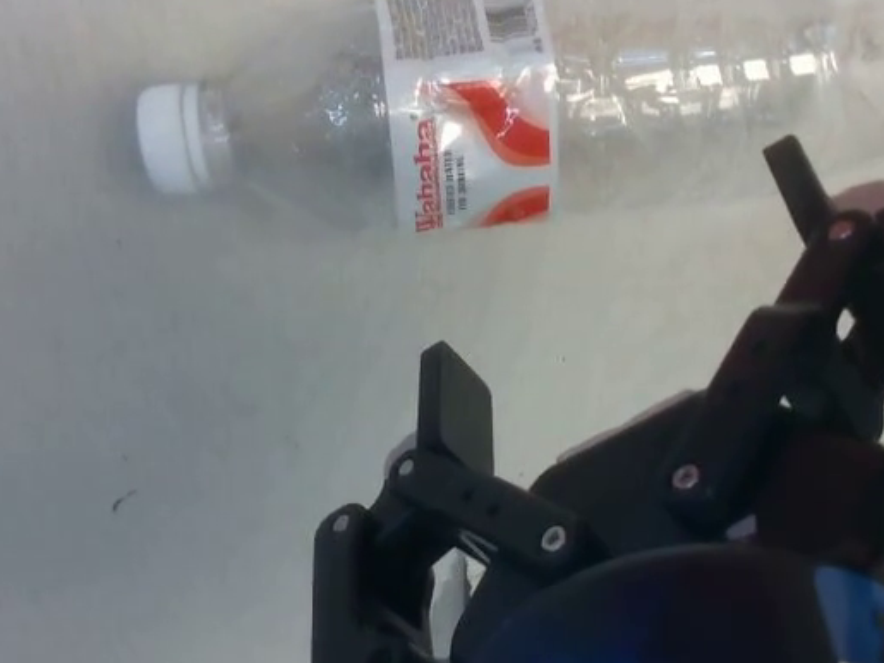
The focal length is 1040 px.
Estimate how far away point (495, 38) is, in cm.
29.1
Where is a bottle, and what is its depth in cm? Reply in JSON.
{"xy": [447, 109], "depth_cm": 29.0}
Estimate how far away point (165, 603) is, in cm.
49.7
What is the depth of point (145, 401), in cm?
41.7
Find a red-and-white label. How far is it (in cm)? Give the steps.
Position in the image: (467, 54)
Edges: (391, 114), (555, 98)
Apparent size = √((555 − 391)² + (114 − 98)²) = 165 px
Real size ≈ 4.6 cm
Distance from the camera = focal length × real size / apparent size = 1040 × 4.6 / 165 = 29.0 cm
